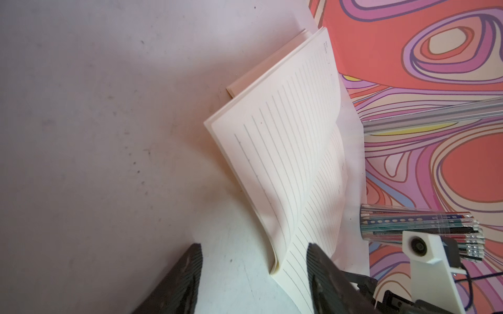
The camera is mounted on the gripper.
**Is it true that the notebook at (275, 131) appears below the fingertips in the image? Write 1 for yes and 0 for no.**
0

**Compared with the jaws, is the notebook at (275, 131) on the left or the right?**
right

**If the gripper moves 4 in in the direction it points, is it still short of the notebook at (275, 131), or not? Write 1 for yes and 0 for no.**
0

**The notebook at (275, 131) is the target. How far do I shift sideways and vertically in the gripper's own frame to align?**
right by 0.6 in, then up by 1.9 in

